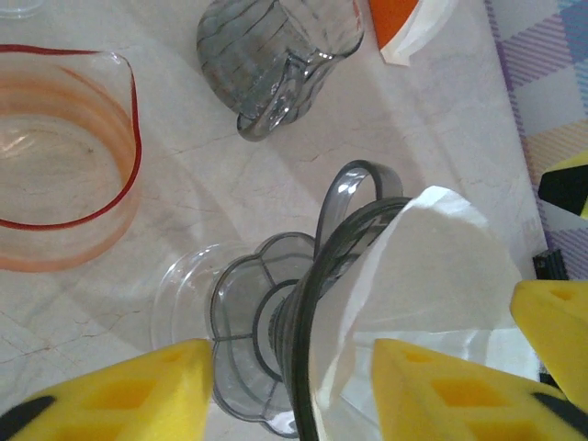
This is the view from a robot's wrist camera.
A lid slides in horizontally and hides the coffee filter at x=432, y=266 only after hiding the dripper at x=253, y=322. From which side of the image does it enter: left or right? Answer: Left.
Which sits closer to the frame's left border: the coffee filter at x=432, y=266 or the dripper at x=253, y=322? Answer: The dripper.
